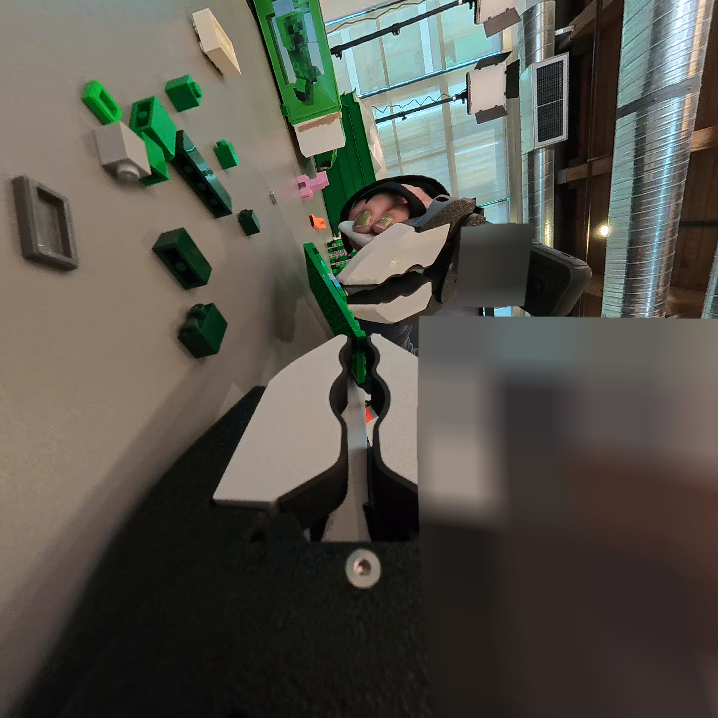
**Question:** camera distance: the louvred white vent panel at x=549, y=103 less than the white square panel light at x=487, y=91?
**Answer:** no

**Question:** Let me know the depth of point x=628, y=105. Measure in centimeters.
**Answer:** ~205.4 centimeters

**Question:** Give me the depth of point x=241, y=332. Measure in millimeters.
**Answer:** ~138 millimeters

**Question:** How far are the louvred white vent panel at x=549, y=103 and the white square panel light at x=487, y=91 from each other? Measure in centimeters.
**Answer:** ~174.4 centimeters

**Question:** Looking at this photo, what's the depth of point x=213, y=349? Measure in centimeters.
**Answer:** ~9.8 centimeters

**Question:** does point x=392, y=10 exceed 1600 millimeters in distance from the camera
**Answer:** yes

